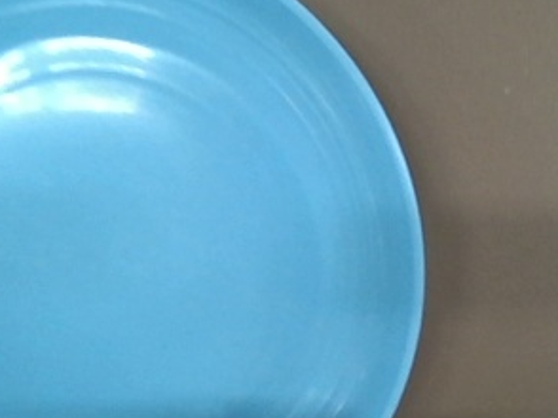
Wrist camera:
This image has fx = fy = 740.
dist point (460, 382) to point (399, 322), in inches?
roughly 1.4 inches
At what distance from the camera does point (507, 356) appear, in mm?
roughly 229 millimetres
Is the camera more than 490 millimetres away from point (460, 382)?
no
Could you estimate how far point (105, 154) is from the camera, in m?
roughly 0.226 metres
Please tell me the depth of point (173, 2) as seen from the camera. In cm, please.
roughly 21.5 centimetres
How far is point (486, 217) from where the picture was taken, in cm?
roughly 22.5 centimetres
